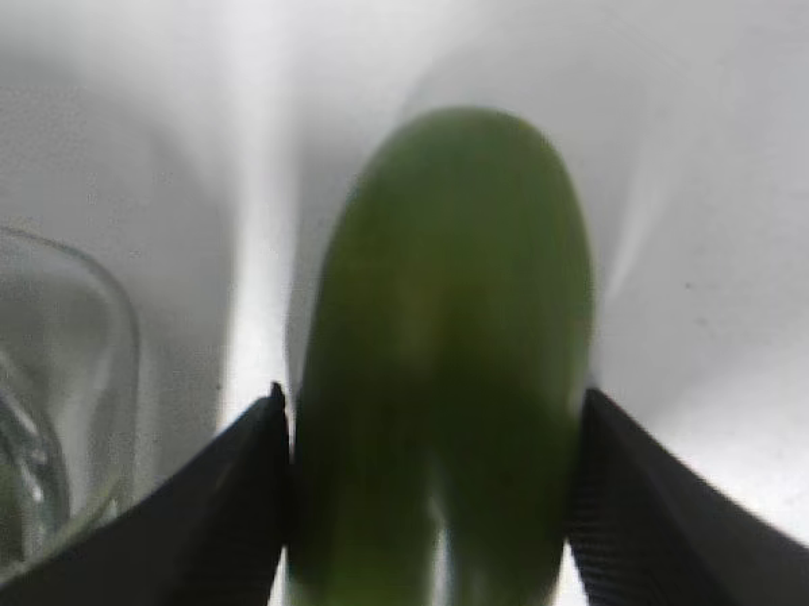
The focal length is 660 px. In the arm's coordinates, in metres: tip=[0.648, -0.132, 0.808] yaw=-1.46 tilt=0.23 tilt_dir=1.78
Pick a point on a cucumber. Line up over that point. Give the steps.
Cucumber: at (451, 336)
Spot straight below the gripper: (429, 438)
Gap right in the picture ≈ 0.006 m
Gap up in the picture ≈ 0.030 m
Picture right, in the arm's axes = (cos(yaw), sin(yaw)) = (cos(-1.46), sin(-1.46)) = (0.111, -0.994)
Picture up, in the arm's axes = (-sin(yaw), cos(yaw)) = (0.994, 0.111)
Move = gap right × picture right + gap up × picture up = 0.006 × (0.111, -0.994) + 0.030 × (0.994, 0.111) = (0.030, -0.003) m
New position = tip + move = (0.648, -0.132) + (0.030, -0.003) = (0.678, -0.135) m
Distance to move = √(0.030² + (-0.003)²) = 0.030 m
Lined up before the move (within 0.02 m)? 0.030 ≥ 0.02, so no
